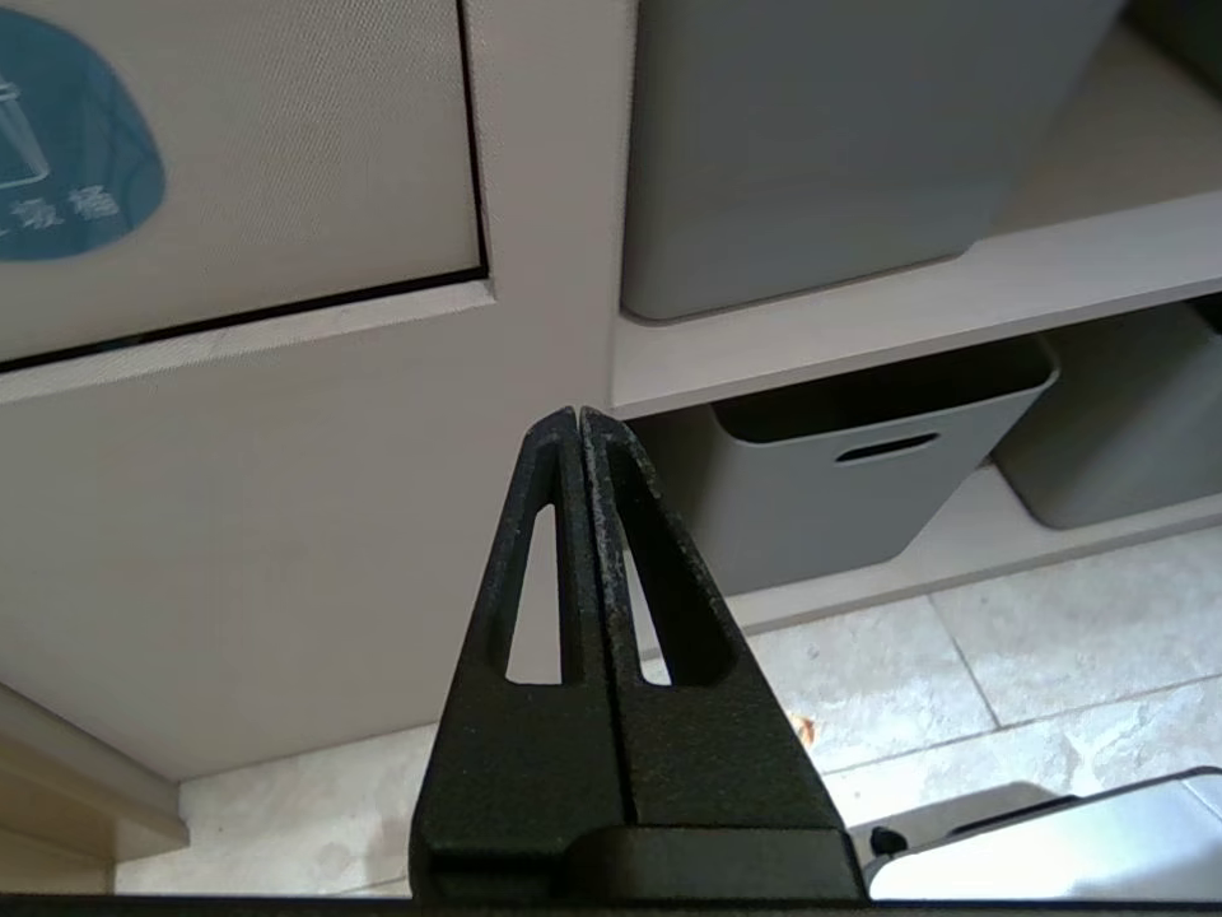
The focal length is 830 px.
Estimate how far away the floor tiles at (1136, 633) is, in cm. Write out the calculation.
Real span: about 14.1 cm
Edge pixels: (1117, 552), (1150, 691)
Span in pixels = sqrt((1150 - 1117)^2 + (691 - 552)^2) = 143 px
Distance = focal length * real span / span in pixels = 830 * 14.1 / 143 = 81.8 cm
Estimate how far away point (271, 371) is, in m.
0.35
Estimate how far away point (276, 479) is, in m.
0.42
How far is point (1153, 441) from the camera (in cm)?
67.3
